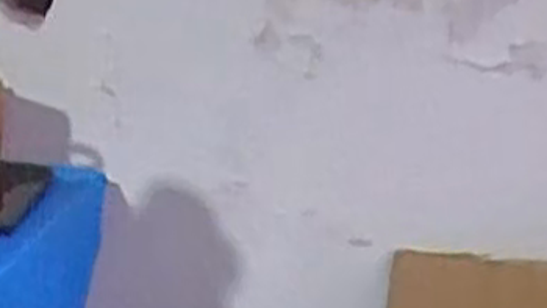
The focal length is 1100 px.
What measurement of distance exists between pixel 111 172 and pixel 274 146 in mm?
167

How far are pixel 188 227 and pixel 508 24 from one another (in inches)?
13.63

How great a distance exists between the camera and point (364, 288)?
3.602 feet

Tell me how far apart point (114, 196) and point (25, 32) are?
0.198 metres

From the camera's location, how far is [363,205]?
1042 millimetres

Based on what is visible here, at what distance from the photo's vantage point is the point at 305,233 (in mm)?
1049

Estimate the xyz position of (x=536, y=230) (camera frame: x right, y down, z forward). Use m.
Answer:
(0.239, 0.070, 1.030)

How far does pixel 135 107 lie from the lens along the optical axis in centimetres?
105.8

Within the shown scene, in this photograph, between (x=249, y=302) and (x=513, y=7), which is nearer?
(x=513, y=7)

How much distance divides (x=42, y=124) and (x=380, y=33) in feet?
1.129

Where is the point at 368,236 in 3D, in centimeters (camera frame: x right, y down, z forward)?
(8.9, 7.9, 105.9)

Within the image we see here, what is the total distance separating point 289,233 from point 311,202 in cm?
4.1

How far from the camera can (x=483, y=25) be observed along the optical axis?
3.226ft

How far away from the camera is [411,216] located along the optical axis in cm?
105.9

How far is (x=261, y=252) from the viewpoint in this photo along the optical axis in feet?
3.453

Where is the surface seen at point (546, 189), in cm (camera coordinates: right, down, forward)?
(24.5, 3.3, 102.3)

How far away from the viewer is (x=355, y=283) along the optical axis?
43.01 inches

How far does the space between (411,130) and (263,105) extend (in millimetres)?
137

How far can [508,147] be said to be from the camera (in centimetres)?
101.9
